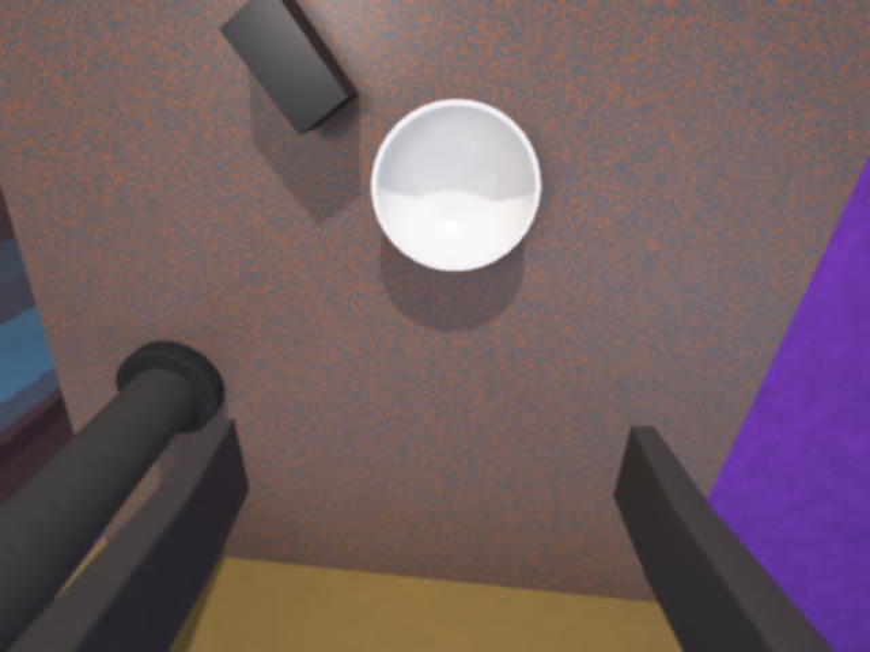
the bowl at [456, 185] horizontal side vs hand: right
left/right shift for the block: left 88 millimeters
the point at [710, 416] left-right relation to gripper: right
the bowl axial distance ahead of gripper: 286 millimeters
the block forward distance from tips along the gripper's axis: 253 millimeters
